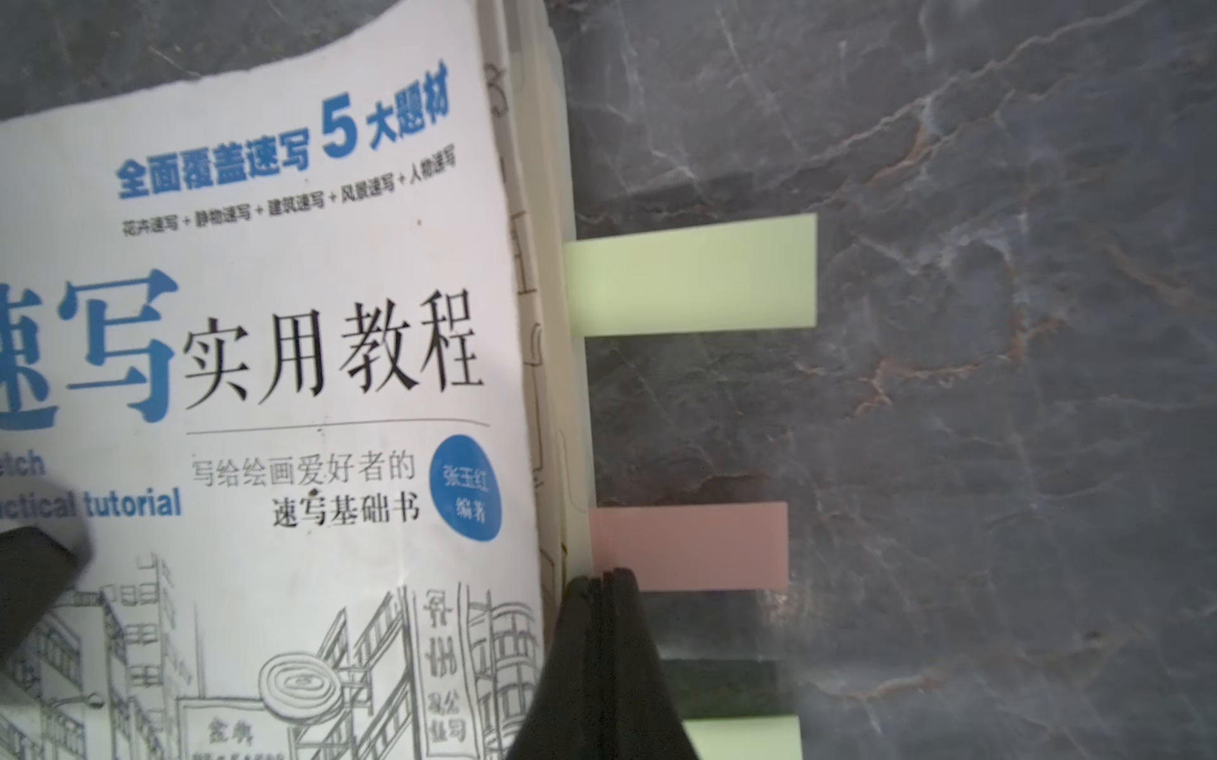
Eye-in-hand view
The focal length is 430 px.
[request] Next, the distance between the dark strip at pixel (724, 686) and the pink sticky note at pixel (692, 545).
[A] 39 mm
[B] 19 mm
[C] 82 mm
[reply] [A]
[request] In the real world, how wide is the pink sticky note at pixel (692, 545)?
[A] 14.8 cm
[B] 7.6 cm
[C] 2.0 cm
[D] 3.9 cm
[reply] [C]
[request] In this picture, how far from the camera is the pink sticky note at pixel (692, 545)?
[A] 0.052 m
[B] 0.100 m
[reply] [B]
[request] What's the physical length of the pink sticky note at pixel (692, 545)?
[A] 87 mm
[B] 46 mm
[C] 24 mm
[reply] [B]
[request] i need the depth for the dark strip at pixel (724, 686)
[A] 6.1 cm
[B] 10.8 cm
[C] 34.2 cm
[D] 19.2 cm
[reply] [B]
